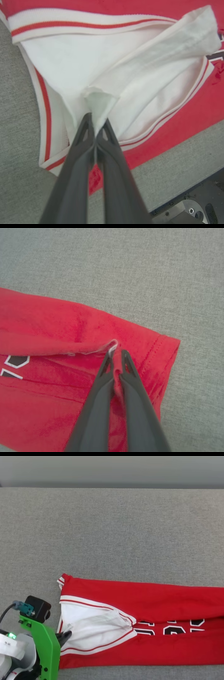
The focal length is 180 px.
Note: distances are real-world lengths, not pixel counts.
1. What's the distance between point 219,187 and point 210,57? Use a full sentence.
The distance separating point 219,187 and point 210,57 is roughly 0.44m.
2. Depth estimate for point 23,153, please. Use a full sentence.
From the lens, point 23,153 is about 0.13m away.
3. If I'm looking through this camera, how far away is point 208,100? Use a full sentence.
Point 208,100 has a depth from the camera of 0.19m.
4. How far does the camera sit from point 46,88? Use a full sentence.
From the lens, point 46,88 is about 0.13m away.
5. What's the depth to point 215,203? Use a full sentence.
Measured from the camera, point 215,203 is 0.48m away.
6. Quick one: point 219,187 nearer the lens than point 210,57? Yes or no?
no
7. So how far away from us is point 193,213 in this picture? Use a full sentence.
In this image, the depth of point 193,213 is roughly 0.45m.
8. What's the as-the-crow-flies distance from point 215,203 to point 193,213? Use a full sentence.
The distance from point 215,203 to point 193,213 is 0.08m.
